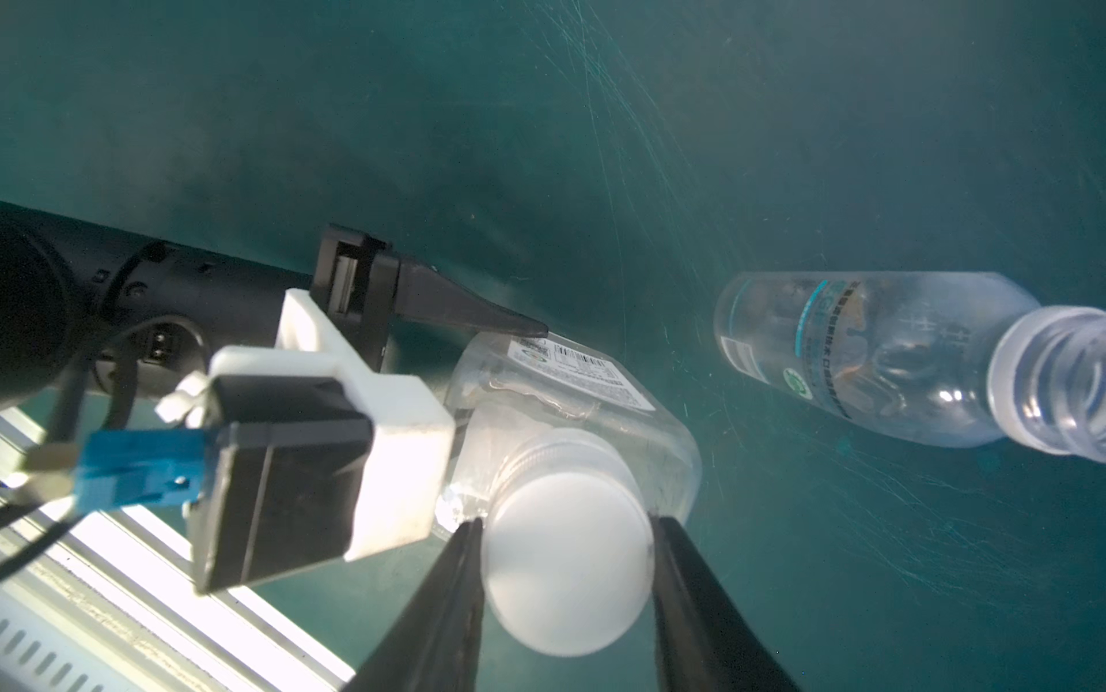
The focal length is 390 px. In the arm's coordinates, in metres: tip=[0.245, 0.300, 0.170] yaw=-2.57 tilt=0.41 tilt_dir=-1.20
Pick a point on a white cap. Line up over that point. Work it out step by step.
White cap: at (566, 551)
Going straight down, the gripper lands at: (555, 545)
Gap right in the image ≈ 0.002 m
Gap up in the image ≈ 0.005 m
Image right, in the arm's axes = (cos(yaw), sin(yaw)) = (cos(-2.57), sin(-2.57)) = (-0.841, -0.541)
Image up, in the arm's axes = (-sin(yaw), cos(yaw)) = (0.541, -0.841)
Move = gap right × image right + gap up × image up = 0.002 × (-0.841, -0.541) + 0.005 × (0.541, -0.841) = (0.001, -0.005) m
Target = tip + move = (0.245, 0.300) + (0.001, -0.005) = (0.246, 0.295) m
Length of the move = √(0.001² + (-0.005)²) = 0.005 m
Lined up to begin with (within 0.02 m)? 0.005 < 0.02, so yes
